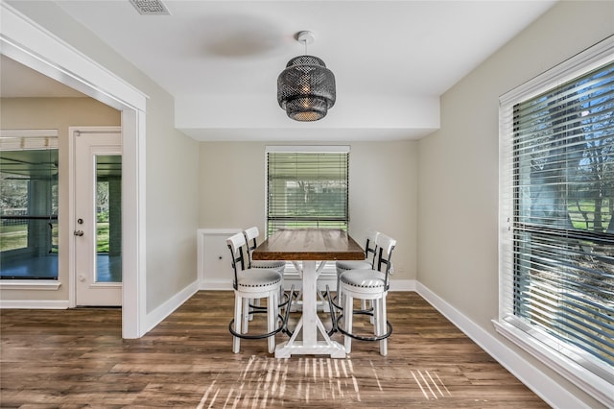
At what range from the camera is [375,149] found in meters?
3.86

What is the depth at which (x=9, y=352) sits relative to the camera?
89.1 inches

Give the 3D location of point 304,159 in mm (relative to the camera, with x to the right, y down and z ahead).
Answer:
(-36, -663, 3928)

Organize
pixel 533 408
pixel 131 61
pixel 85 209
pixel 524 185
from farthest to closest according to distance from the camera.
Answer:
pixel 85 209
pixel 131 61
pixel 524 185
pixel 533 408

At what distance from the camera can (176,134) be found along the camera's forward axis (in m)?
3.24

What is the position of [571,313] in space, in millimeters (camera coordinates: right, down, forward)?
(1620, 668, 1619)

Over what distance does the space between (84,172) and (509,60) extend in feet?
14.5

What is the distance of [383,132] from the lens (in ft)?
11.0

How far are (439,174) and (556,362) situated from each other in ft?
6.65

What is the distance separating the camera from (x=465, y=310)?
261 cm

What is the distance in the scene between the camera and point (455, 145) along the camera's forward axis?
2.82 meters

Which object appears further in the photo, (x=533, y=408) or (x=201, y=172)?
(x=201, y=172)

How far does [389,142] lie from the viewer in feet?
12.6

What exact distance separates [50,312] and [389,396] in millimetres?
3761

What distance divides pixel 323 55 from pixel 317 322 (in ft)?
7.51

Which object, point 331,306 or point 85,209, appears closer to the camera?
point 331,306

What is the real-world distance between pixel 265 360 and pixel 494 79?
3014 millimetres

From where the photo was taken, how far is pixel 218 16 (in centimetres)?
179

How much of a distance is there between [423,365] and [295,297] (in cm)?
177

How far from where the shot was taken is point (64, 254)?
10.4ft

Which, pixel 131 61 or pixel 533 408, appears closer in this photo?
pixel 533 408

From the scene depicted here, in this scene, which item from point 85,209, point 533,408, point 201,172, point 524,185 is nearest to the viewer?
point 533,408

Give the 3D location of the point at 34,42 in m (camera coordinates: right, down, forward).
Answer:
(-1.60, -0.95, 1.55)
